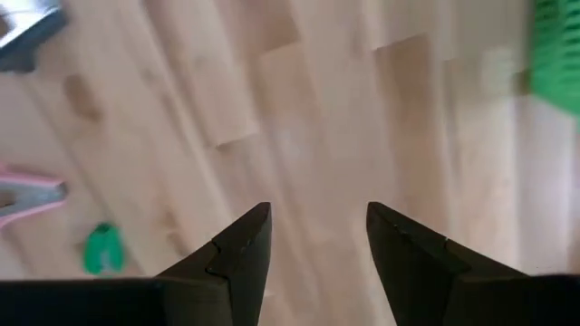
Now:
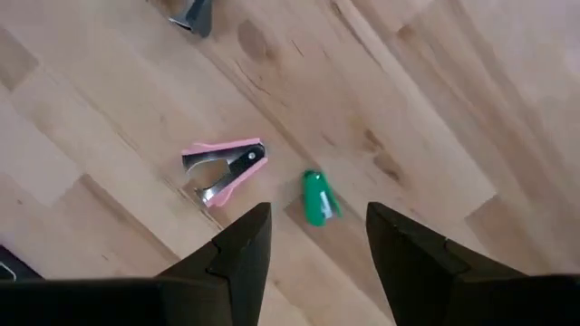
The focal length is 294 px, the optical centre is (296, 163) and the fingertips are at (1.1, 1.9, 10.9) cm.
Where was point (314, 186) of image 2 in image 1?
[103, 238]
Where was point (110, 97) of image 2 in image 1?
out of view
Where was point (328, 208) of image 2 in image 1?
[107, 262]
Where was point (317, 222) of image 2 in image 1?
[94, 269]
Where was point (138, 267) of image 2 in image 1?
out of view
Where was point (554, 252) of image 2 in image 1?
out of view
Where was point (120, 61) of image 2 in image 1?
out of view
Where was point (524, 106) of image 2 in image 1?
[307, 241]
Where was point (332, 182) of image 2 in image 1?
[126, 238]
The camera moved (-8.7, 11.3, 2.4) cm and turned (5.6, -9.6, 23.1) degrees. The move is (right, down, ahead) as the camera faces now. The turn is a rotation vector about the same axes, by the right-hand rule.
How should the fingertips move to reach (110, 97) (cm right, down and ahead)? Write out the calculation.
In image 1: out of view, so can't triangulate
Estimated depth: about 20.5 cm
Right of the camera: about -13.2 cm
Down from the camera: about -4.7 cm
From the fingertips = (right, down, depth) - fingertips = (-13.2, -4.7, 20.5) - (1.1, 1.9, 10.9) = (-14.3, -6.6, 9.6) cm
Is that point where the fingertips would close? no
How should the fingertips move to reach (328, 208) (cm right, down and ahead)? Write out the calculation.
In image 1: (107, 262)
Lens distortion: small
With the camera's turn undone = (107, 262) rotated by (-5.6, 9.6, -23.1) degrees = (218, 341)
Parallax in y = 341 - 208 = 133 px
Pixels from centre = 341 - 163 = 178 px
Depth = (focal length * move down - pixels from centre * move ahead) / parallax = (294 * 11.3 - 178 * 2.4) / 133 = (3322.2 - 427.2) / 133 = 2895 / 133 = 21.8 cm
Right of the camera = (x - centre x) * depth / focal length = (328 - 296) * 21.8 / 294 = 2.4 cm
Down from the camera = (y - centre y) * depth / focal length = (208 - 163) * 21.8 / 294 = 3.3 cm
From the fingertips = (right, down, depth) - fingertips = (2.4, 3.3, 21.8) - (1.1, 1.9, 10.9) = (1.3, 1.4, 10.9) cm
Is that point where the fingertips would close? no
